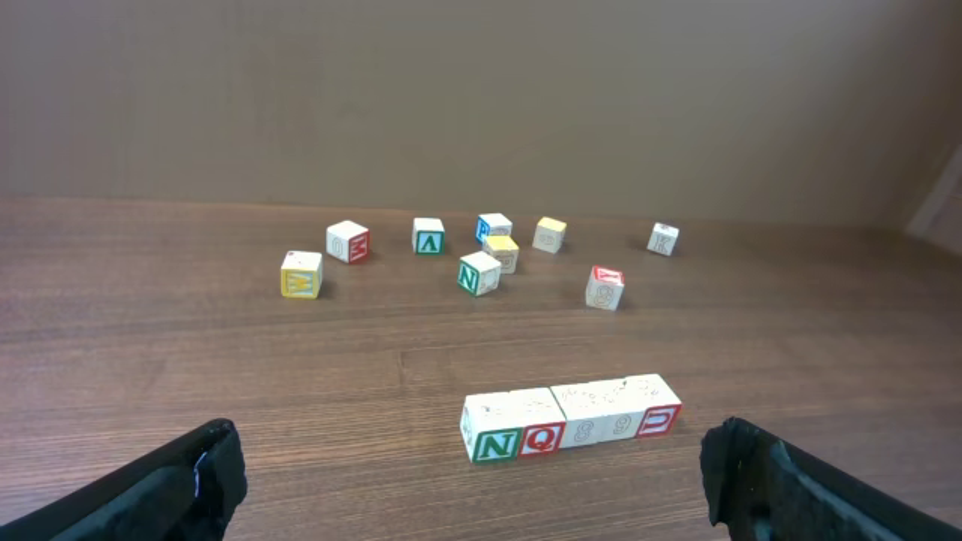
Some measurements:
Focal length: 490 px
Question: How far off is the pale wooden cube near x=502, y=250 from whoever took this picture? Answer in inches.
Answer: 19.7 inches

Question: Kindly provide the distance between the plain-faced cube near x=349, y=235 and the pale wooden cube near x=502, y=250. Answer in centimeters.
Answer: 15.3 centimeters

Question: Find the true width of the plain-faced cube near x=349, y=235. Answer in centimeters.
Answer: 4.1 centimeters

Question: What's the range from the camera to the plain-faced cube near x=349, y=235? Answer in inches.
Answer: 18.8 inches

